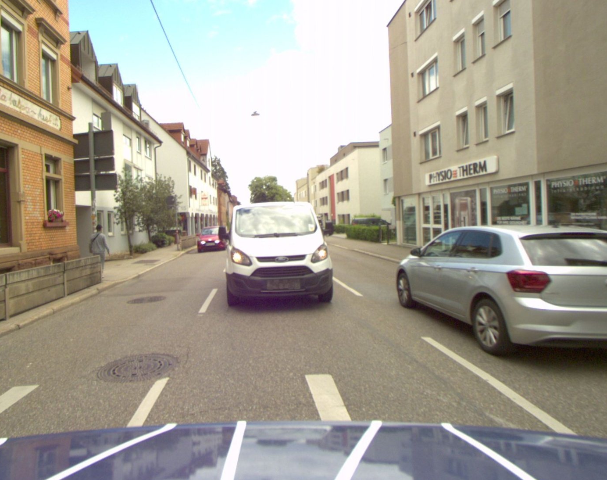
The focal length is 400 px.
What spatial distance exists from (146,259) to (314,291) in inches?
570

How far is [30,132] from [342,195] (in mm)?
46908

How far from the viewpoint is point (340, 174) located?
5594 cm

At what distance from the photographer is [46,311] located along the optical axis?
7.45m

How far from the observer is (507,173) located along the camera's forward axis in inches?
508

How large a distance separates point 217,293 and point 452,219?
10735 millimetres

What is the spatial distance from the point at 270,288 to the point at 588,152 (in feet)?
26.3

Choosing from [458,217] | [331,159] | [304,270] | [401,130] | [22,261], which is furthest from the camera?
[331,159]

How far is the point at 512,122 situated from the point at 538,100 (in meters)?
1.70

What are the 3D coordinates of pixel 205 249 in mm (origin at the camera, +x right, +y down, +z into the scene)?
(-5911, 563, 22682)

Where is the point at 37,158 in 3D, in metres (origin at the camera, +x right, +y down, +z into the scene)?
(-7.53, -2.28, 10.13)

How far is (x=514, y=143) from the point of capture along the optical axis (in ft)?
41.0

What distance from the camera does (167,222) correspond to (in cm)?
2862

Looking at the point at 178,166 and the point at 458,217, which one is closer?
the point at 458,217

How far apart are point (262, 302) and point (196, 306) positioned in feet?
5.80

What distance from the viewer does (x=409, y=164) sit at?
20144 mm

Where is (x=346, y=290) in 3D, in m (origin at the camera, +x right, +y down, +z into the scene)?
(0.91, 1.19, 9.82)

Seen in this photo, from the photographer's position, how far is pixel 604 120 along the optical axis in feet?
31.5

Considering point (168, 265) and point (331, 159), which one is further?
point (331, 159)

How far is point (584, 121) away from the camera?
1011cm

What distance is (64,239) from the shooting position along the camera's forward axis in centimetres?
1158

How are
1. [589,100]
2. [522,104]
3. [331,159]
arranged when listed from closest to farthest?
[589,100], [522,104], [331,159]

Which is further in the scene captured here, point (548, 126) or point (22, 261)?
point (548, 126)
